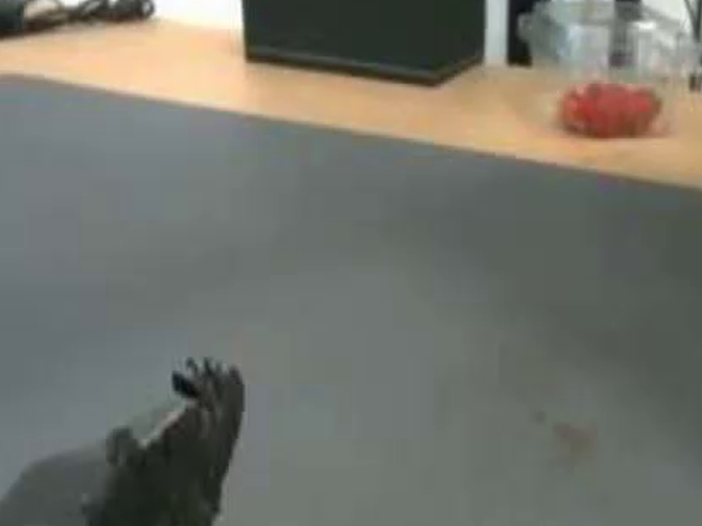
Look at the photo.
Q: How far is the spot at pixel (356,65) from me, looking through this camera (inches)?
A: 31.5 inches.
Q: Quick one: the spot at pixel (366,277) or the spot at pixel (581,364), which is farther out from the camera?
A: The spot at pixel (366,277).
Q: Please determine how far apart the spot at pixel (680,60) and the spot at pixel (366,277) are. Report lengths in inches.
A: 12.9 inches.
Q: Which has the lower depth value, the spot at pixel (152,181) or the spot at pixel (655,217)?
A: The spot at pixel (655,217).
